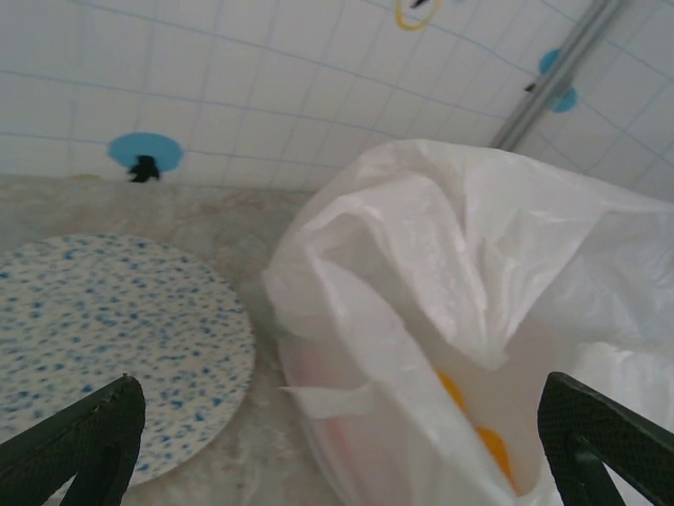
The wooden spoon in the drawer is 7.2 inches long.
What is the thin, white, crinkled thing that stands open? A plastic bag
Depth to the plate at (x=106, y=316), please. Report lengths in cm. 37.5 cm
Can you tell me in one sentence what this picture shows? Two dark gripper fingers reach over a stone-like surface that holds a round speckled board and an open white plastic bag with something orange inside, in front of a white tiled wall.
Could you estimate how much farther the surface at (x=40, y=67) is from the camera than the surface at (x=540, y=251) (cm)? 15.0 cm
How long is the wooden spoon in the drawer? The wooden spoon in the drawer is 7.2 inches long.
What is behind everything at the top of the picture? A white tiled wall
